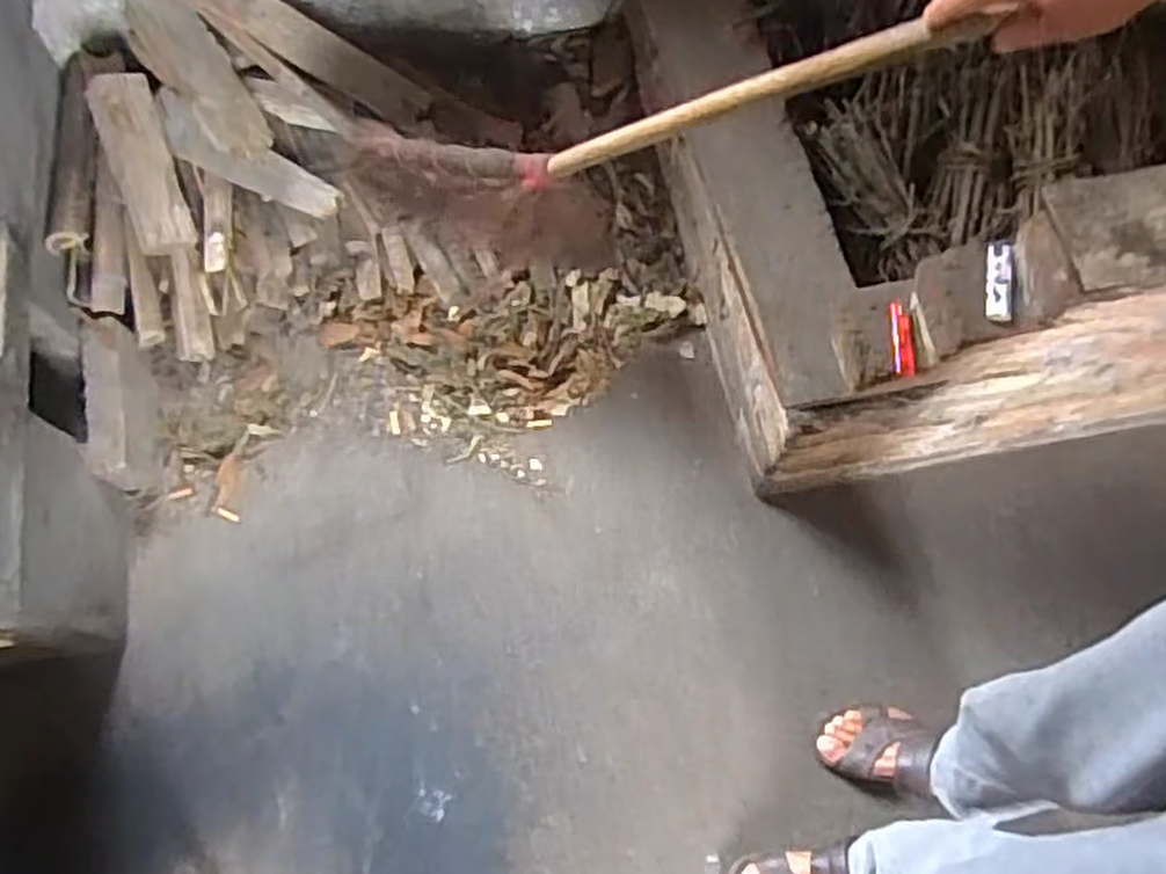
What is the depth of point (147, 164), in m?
1.28
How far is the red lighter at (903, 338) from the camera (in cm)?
96.7
